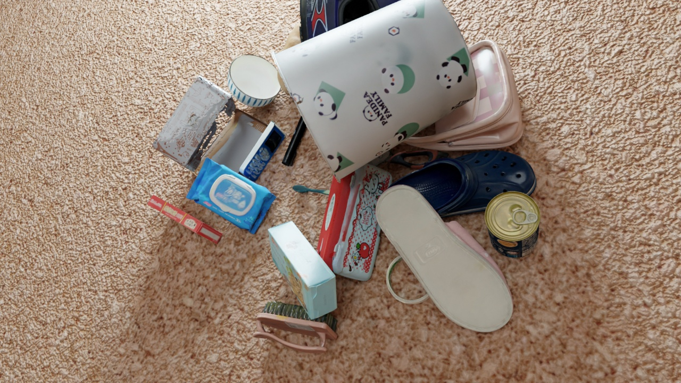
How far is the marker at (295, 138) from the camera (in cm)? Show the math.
Edge pixels: (302, 118), (284, 165)
Physical size across the line of sight ≈ 10.4 cm
Size in the image = √((302 − 284)² + (165 − 118)²) = 50 px
Focal length ≈ 490 px
Depth = focal length × physical size ÷ size in the image = 490 × 10.4 ÷ 50 = 101.9 cm
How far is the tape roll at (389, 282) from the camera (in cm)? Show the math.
Edge pixels: (392, 261), (421, 302)
Physical size across the line of sight ≈ 8.6 cm
Size in the image = √((421 − 392)² + (302 − 261)²) = 50 px
Depth = focal length × physical size ÷ size in the image = 490 × 8.6 ÷ 50 = 84.3 cm
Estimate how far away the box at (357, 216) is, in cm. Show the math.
Edge pixels: (366, 164), (341, 276)
Physical size across the line of sight ≈ 20.3 cm
Size in the image = √((366 − 341)² + (276 − 164)²) = 115 px
Depth = focal length × physical size ÷ size in the image = 490 × 20.3 ÷ 115 = 86.5 cm
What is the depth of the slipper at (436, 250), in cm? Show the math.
Edge pixels: (375, 209), (511, 317)
Physical size across the line of sight ≈ 27.3 cm
Size in the image = √((511 − 375)² + (317 − 209)²) = 174 px
Depth = focal length × physical size ÷ size in the image = 490 × 27.3 ÷ 174 = 76.9 cm
